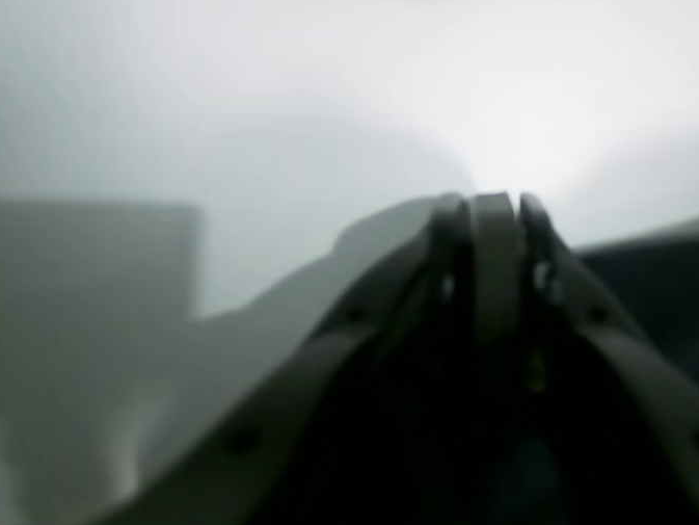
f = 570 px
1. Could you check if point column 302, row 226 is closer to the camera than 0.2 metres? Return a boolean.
True
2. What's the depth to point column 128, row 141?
0.120 metres.
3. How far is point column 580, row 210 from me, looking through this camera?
0.117 metres.
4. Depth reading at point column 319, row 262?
0.121 metres.
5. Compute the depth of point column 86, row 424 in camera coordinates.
0.131 metres.
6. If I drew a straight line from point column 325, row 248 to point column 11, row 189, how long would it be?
0.060 metres.
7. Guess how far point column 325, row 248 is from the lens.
0.120 metres.
